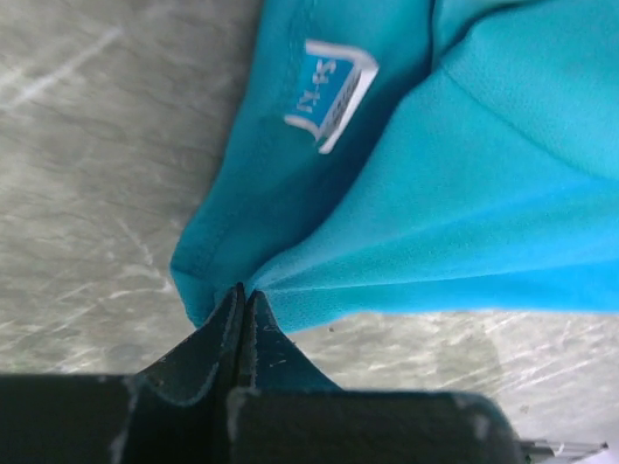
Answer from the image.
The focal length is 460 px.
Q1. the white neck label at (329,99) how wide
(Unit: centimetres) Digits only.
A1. 2

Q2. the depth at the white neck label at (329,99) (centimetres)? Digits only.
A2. 13

